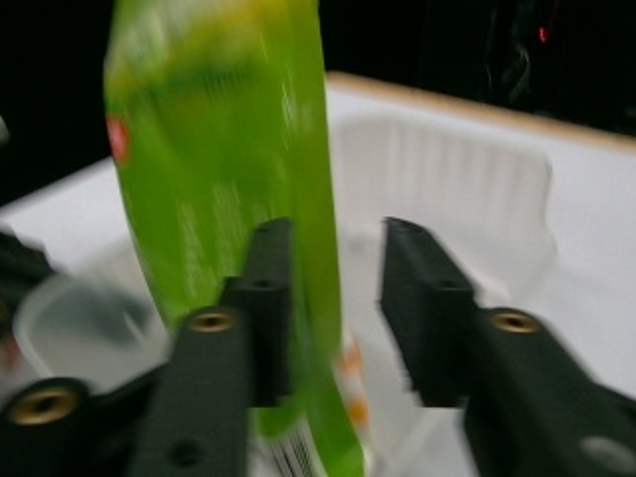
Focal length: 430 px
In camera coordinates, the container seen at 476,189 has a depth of 9.9 in.
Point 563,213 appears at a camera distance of 12.8 in.
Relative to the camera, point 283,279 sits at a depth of 3.1 in.
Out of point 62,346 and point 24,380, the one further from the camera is point 24,380.
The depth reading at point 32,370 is 9.8 in.
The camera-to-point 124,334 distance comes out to 8.5 in.
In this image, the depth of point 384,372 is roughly 9.0 in.
